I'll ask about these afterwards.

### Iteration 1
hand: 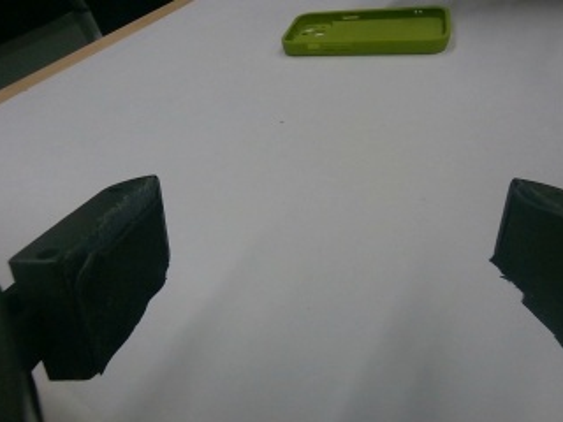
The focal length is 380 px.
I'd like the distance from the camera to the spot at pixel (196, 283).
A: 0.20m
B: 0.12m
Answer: A
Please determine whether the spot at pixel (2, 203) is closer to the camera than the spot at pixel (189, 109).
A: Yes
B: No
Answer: A

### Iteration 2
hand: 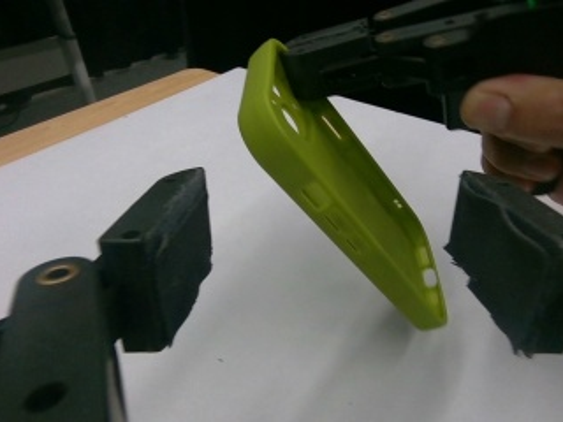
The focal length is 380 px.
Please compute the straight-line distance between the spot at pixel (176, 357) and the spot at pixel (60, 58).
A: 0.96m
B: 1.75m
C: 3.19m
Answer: B
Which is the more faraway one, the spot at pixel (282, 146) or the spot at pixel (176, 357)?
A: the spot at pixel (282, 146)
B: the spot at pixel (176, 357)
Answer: B
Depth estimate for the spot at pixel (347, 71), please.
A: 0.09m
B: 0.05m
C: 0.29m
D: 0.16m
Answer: D

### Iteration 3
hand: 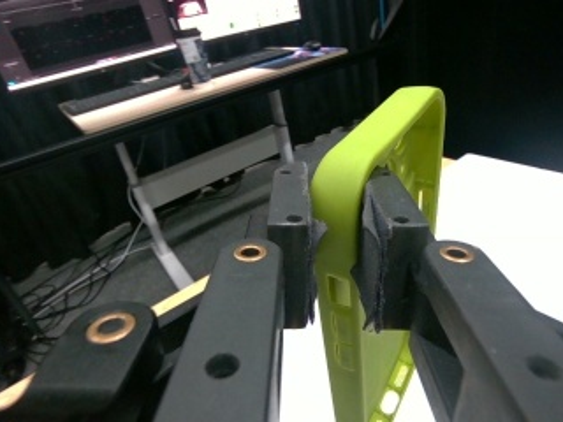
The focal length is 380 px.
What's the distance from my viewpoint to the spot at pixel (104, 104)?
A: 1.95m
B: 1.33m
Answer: B
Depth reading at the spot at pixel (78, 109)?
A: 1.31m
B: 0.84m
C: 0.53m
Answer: A
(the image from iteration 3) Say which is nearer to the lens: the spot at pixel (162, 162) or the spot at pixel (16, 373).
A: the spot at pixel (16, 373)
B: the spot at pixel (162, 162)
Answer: A

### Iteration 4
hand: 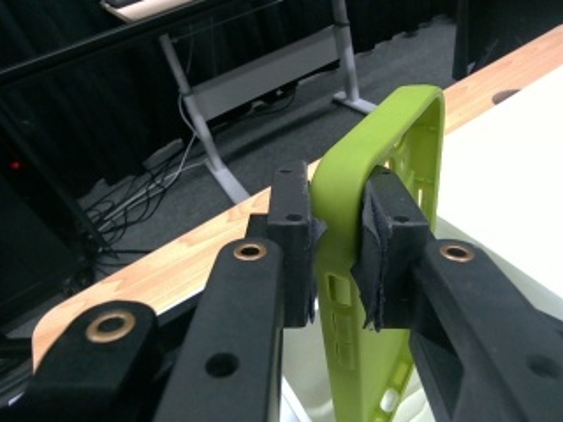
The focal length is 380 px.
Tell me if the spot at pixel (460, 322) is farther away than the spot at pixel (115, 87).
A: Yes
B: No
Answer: B
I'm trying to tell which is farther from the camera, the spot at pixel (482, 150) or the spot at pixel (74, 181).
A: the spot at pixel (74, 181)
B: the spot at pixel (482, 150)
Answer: A
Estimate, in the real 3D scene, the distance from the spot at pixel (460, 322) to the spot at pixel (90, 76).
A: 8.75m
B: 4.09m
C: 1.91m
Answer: C

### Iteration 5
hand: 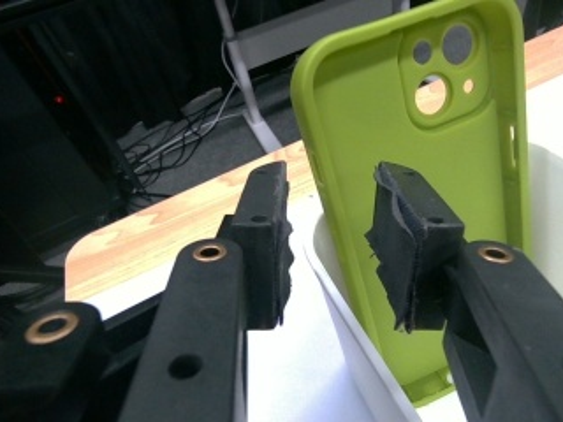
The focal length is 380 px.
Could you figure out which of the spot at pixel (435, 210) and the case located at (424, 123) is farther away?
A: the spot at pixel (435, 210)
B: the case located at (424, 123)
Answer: B
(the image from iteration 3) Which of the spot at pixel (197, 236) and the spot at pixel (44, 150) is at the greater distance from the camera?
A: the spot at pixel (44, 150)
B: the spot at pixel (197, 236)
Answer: B
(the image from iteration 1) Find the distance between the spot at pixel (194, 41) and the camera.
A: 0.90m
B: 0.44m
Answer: B
